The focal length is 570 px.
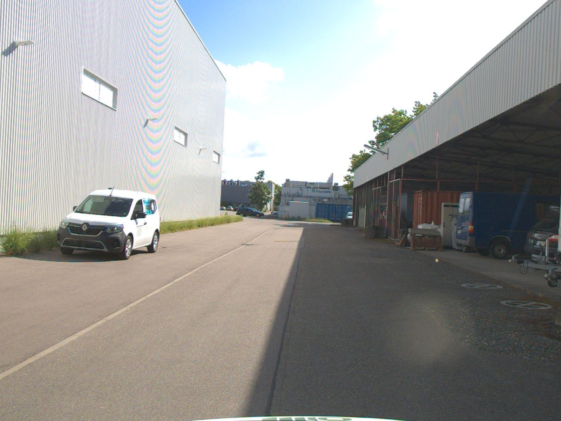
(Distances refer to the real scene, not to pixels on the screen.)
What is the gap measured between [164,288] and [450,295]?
5.49 meters

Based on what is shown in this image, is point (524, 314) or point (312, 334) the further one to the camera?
point (524, 314)

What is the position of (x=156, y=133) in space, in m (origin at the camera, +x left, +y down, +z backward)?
(7.66, -4.53, -34.82)

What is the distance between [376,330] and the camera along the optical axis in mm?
7366

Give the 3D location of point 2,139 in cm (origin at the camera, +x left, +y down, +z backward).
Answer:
(857, -207, -1739)

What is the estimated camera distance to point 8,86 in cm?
1774

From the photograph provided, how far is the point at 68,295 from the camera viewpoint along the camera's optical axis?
31.1 ft

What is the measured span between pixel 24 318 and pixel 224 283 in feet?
15.4

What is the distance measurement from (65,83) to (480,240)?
16.5 metres

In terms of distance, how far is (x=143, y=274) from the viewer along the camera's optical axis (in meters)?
12.6

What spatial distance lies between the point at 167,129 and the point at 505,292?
29549 mm

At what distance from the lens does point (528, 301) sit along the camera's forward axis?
10.1m

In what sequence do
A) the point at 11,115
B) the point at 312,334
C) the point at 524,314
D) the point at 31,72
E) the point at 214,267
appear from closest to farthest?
the point at 312,334
the point at 524,314
the point at 214,267
the point at 11,115
the point at 31,72

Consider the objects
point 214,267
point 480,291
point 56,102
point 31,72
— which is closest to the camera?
point 480,291

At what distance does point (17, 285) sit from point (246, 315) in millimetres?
4626

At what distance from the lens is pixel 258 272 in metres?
13.9

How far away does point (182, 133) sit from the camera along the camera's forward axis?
140 ft

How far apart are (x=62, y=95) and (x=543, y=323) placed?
19065 millimetres

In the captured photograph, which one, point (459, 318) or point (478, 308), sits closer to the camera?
point (459, 318)

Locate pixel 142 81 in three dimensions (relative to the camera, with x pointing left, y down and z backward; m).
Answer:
(7.69, -6.82, -31.43)

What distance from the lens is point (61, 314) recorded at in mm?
8072

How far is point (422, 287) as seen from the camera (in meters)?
11.8

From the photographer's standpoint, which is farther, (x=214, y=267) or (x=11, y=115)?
(x=11, y=115)
